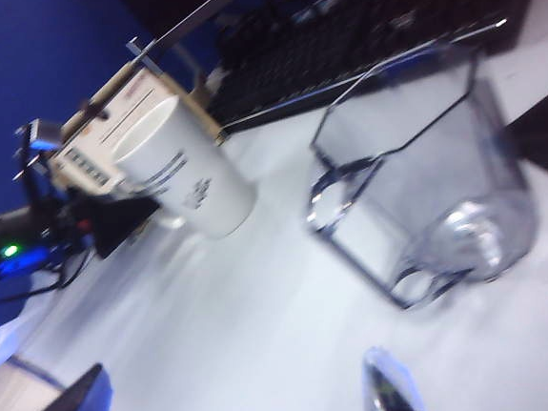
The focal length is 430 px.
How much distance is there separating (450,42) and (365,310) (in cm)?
22.5

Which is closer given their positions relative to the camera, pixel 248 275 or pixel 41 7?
pixel 248 275

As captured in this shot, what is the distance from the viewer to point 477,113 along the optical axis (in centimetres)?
16.7

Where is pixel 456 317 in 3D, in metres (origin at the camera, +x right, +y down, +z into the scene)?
(0.092, 0.056, 0.220)

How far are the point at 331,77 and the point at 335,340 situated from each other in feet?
0.94

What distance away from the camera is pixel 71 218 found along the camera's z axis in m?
0.39

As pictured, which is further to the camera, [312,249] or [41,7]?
[41,7]

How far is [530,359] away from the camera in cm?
18.6

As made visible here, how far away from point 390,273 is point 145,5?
0.48 meters

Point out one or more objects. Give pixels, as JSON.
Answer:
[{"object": "transparent plastic cup", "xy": [423, 191]}]

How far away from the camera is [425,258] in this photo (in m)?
0.22

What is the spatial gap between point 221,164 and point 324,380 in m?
0.22

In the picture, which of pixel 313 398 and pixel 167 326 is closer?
pixel 313 398

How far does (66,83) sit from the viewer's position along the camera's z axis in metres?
0.73

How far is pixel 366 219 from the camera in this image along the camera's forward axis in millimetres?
311

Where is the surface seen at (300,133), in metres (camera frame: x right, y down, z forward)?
(0.029, -0.079, 0.469)

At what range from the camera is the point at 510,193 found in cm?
19.9

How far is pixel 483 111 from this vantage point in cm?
17.1
